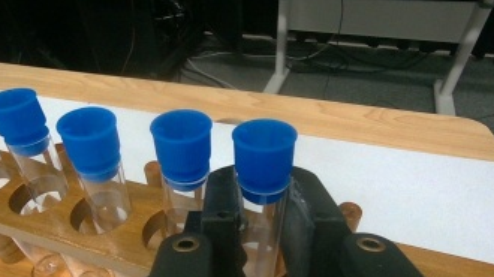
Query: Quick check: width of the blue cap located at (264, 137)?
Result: 0.012m
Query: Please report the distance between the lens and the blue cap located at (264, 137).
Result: 0.072m
